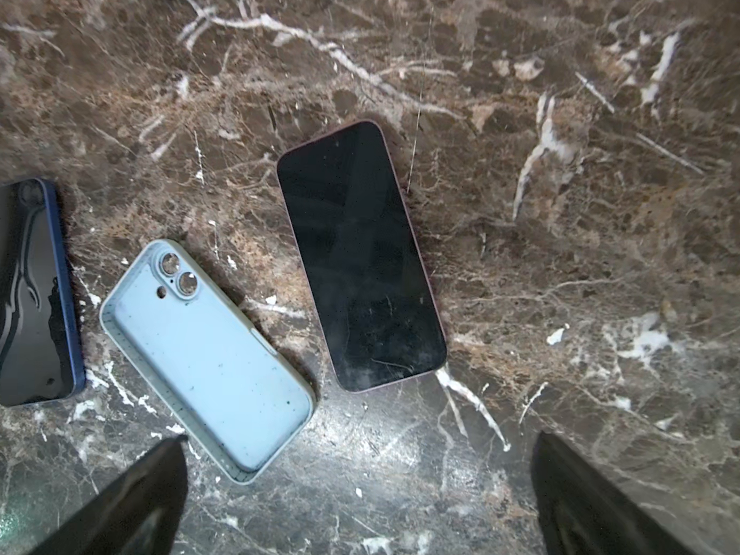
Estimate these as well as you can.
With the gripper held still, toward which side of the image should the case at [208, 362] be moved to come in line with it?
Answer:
right
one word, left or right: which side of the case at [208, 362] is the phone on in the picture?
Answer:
right
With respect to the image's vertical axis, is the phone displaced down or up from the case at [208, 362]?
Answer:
up
